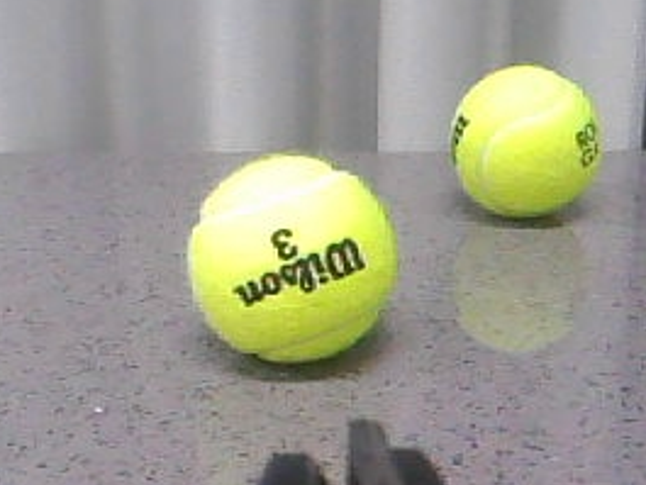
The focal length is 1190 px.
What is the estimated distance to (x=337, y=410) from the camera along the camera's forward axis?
366 millimetres

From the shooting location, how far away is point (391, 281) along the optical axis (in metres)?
0.391

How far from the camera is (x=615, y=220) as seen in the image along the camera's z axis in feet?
1.798

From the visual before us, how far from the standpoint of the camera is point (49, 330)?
0.430 metres

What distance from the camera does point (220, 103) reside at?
668mm

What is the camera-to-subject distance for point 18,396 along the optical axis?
381mm

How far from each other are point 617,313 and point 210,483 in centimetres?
18.6

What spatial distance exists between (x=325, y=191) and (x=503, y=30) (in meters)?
0.322

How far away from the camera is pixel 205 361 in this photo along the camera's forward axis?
1.321ft

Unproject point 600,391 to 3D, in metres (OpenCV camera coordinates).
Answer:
(0.088, 0.047, 0.377)

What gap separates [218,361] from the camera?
15.85 inches

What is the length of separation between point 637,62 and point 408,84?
127mm

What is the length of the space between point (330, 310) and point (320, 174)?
4.5 centimetres

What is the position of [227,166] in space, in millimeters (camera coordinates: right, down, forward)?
(-51, -41, 645)

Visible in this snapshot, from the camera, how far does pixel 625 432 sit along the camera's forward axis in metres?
0.351

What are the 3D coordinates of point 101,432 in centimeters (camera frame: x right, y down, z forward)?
(-6.6, 5.6, 35.5)
